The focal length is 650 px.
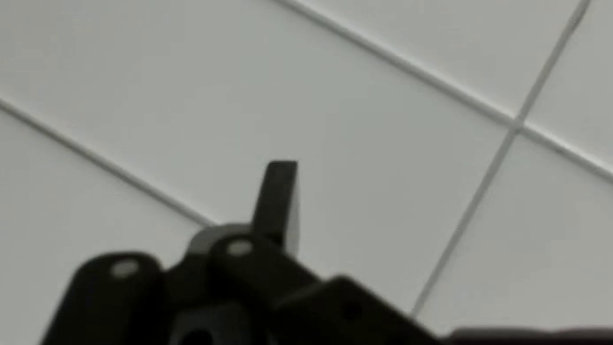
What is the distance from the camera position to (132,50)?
226 mm

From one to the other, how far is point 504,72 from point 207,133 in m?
0.101

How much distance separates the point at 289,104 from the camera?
21.7cm

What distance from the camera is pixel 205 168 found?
22.5 centimetres

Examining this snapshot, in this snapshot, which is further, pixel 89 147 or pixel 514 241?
pixel 89 147

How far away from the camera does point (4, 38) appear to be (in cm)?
23.4

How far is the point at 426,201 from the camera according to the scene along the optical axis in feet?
0.692

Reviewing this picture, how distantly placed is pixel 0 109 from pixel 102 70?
0.133 feet

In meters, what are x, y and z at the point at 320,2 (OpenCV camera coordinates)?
(0.005, -0.056, 0.211)

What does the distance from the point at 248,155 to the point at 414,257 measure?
0.213 feet

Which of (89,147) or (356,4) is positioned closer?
(356,4)

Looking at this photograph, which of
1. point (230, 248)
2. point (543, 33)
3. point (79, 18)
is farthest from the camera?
point (79, 18)

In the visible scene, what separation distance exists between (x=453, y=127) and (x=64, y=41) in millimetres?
138

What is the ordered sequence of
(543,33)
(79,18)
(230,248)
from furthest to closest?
(79,18)
(543,33)
(230,248)

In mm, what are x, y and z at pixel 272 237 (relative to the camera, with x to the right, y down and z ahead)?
(-6, 12, 125)

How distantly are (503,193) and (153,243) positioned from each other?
0.393ft

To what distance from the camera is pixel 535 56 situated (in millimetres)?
199

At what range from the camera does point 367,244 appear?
8.51 inches

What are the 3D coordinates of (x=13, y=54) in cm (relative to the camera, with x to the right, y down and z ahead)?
(-10.3, -4.2, 23.4)

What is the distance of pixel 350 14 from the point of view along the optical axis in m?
0.210

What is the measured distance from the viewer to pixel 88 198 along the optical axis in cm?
23.4

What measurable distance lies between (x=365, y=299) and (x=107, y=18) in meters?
0.169
